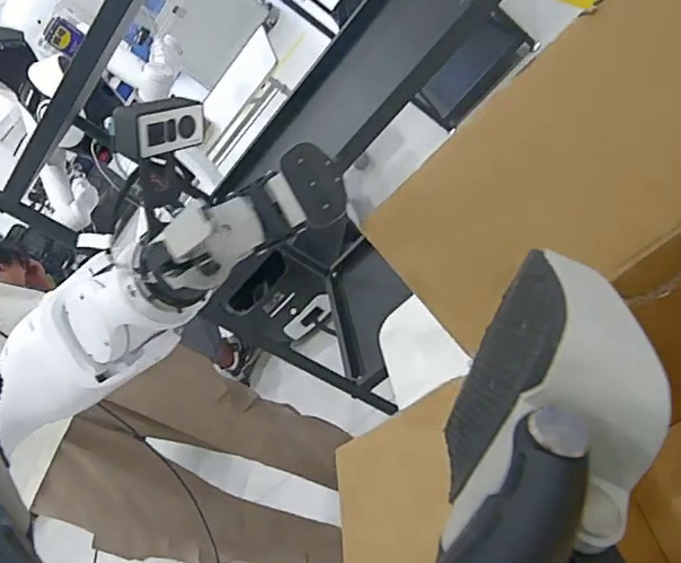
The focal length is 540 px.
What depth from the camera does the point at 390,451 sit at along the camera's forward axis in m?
0.364

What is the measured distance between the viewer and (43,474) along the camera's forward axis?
766 millimetres

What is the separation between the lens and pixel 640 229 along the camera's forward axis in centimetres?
30.9

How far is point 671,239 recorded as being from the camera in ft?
0.993

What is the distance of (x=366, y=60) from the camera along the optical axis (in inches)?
28.34

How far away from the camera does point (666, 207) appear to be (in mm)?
302

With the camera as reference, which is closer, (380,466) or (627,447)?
(627,447)

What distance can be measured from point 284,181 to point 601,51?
0.204 metres

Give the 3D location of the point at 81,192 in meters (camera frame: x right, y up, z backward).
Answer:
(-0.731, 0.236, -1.446)

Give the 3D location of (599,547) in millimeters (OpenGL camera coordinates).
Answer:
(36, -38, -84)

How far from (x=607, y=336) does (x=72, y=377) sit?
1.589 feet

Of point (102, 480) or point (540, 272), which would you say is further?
point (102, 480)

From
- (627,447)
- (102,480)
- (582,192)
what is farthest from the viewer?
(102,480)

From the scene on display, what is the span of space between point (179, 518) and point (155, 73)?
1006mm

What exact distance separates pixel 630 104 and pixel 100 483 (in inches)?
33.24

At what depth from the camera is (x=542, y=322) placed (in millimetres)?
91

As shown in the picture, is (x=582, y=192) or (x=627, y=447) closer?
(x=627, y=447)

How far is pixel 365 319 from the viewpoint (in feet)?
3.424

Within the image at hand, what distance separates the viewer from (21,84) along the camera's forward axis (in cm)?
131.5

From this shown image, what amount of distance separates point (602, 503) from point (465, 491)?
0.019 meters

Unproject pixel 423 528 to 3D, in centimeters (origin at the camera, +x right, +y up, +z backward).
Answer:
(4.3, -13.5, -31.6)

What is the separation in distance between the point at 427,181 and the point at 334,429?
0.901 m

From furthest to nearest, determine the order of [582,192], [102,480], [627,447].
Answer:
[102,480] → [582,192] → [627,447]
